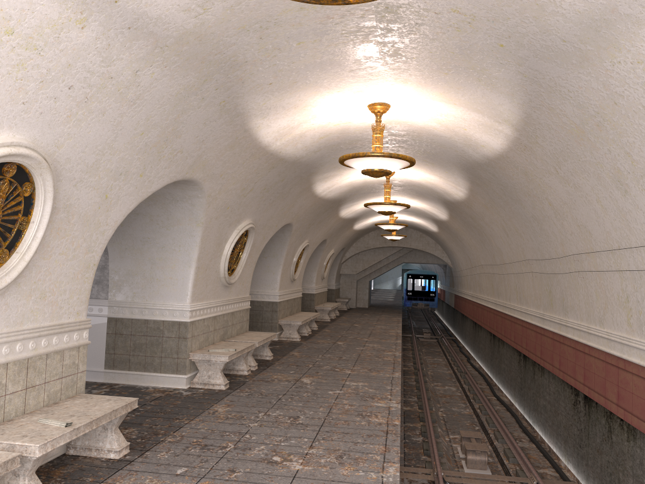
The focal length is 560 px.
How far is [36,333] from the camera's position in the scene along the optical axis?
4782mm

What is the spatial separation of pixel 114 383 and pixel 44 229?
4.51 meters

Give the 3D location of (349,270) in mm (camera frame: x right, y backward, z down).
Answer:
(1315, -27448, 1408)

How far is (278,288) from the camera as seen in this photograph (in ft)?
46.7

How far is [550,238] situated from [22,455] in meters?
7.34

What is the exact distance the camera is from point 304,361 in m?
11.1

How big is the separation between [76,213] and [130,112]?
1.03 meters

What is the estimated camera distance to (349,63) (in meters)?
5.89

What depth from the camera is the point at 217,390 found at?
8157 millimetres

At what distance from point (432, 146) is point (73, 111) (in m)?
6.18

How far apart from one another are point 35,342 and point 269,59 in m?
3.32

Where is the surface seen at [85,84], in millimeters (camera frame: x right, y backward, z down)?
(-1745, -4122, -1164)

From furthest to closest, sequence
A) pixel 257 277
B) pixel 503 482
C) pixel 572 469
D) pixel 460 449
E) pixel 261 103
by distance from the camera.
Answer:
pixel 257 277
pixel 460 449
pixel 572 469
pixel 503 482
pixel 261 103

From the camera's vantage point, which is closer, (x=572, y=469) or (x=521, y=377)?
(x=572, y=469)

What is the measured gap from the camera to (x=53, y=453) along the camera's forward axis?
16.7 feet

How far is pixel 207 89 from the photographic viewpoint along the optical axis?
538 cm

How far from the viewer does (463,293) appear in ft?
73.8

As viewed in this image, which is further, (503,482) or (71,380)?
(503,482)

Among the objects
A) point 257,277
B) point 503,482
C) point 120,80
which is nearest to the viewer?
point 120,80

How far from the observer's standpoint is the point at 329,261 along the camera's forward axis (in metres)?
22.2

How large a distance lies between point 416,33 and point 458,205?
28.6ft

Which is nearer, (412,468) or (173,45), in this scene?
(173,45)

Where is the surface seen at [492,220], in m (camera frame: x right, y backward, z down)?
(3.58, -11.77, -0.44)
